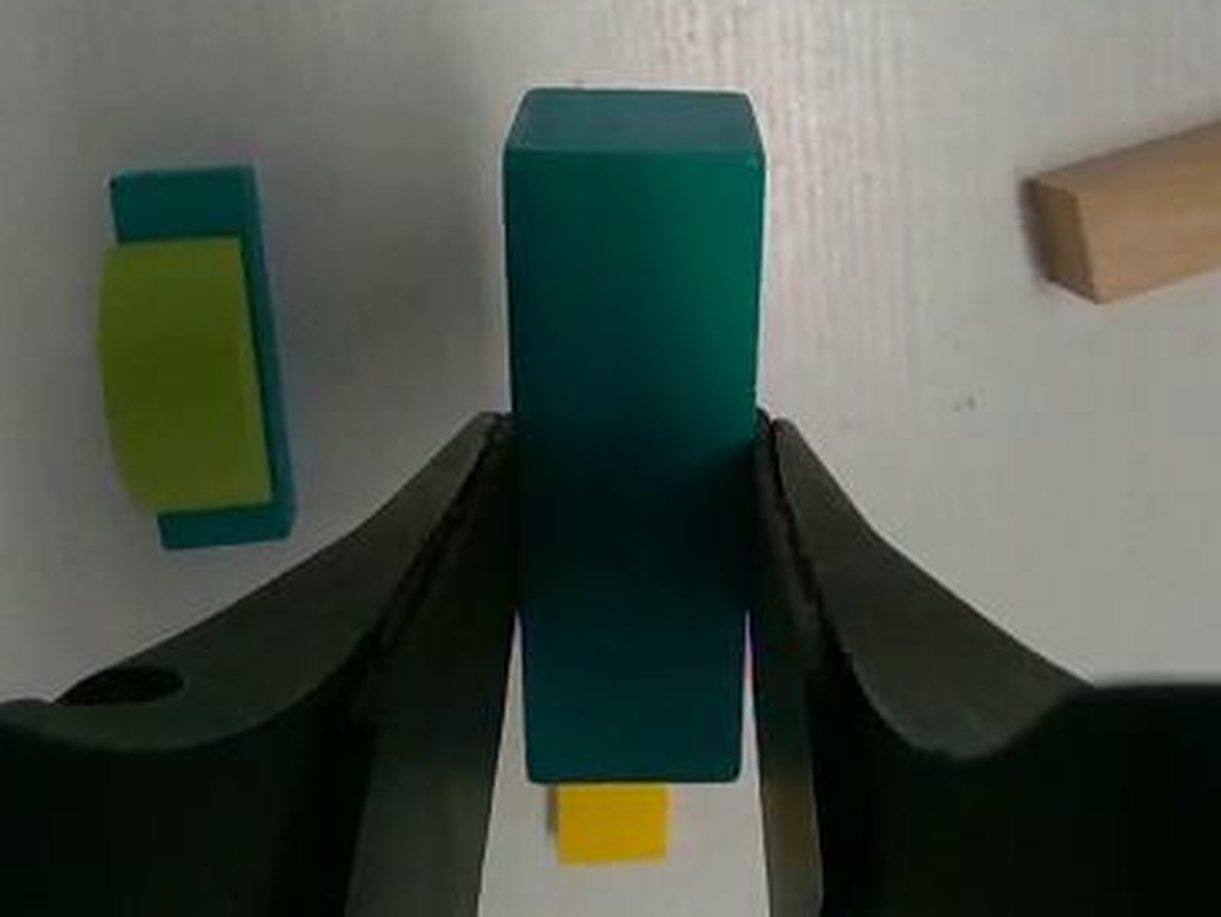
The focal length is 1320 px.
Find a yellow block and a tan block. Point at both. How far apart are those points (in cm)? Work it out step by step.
Yellow block: at (617, 824), depth ~ 28.7 cm
Tan block: at (1169, 209), depth ~ 26.4 cm
Difference across the image ~ 17.5 cm
Depth difference = 28.7 - 26.4 = 2.3 cm
Distance = sqrt(difference across the image**2 + depth difference**2) = sqrt(17.5**2 + 2.3**2) = 17.7 cm
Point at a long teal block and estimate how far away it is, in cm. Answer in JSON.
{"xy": [630, 245], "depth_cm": 12.8}
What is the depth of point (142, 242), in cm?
24.9
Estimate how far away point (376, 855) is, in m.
0.073
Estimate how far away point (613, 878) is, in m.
0.303
